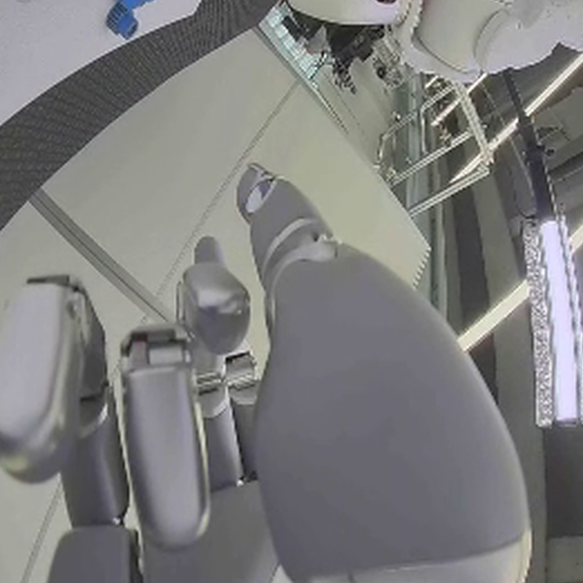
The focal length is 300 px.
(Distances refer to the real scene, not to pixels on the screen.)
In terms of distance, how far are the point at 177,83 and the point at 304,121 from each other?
0.578 metres

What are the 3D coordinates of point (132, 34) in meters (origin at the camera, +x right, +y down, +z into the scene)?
(-0.134, -0.174, 0.200)

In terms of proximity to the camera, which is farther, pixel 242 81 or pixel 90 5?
pixel 242 81

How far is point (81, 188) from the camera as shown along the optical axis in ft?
2.583

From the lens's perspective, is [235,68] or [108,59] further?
[235,68]

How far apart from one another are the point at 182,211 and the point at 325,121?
74.5 centimetres

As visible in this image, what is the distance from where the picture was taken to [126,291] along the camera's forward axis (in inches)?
34.41

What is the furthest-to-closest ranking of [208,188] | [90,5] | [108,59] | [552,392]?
[208,188] → [552,392] → [108,59] → [90,5]

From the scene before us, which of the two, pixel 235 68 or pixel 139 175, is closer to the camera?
pixel 139 175

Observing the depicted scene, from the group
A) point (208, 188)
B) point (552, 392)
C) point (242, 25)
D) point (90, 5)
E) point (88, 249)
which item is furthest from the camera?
point (208, 188)

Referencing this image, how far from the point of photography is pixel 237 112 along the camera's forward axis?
1164 mm

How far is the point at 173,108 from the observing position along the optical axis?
39.11 inches

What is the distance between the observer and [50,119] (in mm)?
212

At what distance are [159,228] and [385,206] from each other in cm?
113.3

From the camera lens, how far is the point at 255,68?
1180 mm

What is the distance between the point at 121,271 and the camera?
867 millimetres

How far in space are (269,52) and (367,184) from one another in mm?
704

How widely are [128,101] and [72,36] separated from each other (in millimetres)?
224

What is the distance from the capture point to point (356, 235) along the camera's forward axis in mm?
1509

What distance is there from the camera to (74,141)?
0.958 feet

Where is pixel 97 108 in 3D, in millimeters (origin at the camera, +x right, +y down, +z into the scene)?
(-228, -173, 288)

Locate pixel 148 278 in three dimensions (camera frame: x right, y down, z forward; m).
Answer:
(-0.473, -0.037, 0.936)

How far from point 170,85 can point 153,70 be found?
29.38 inches
